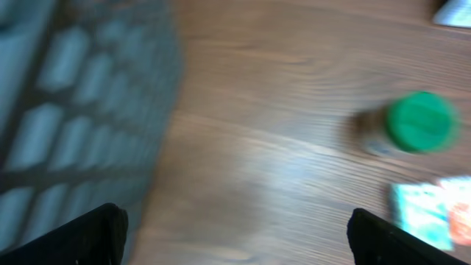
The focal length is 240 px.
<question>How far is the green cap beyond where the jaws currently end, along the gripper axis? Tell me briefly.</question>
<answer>I'd say 16.1 cm.</answer>
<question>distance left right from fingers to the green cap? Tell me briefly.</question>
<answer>Close to 19.6 cm to the right.</answer>
